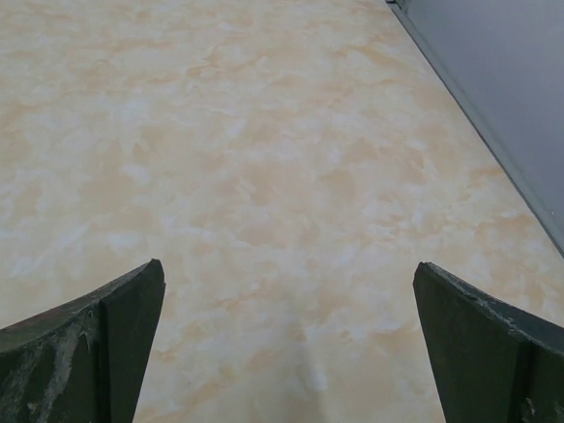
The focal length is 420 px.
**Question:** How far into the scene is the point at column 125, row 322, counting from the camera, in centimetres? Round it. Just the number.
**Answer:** 11

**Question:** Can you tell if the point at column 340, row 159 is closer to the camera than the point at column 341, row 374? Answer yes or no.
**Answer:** no

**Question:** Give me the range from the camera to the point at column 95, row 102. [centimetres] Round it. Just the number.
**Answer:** 35

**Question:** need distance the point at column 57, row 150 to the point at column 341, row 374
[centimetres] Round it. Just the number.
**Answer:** 25

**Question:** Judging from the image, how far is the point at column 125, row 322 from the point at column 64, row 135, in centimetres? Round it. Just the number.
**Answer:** 26

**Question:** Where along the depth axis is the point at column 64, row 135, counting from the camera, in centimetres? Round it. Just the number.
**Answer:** 32

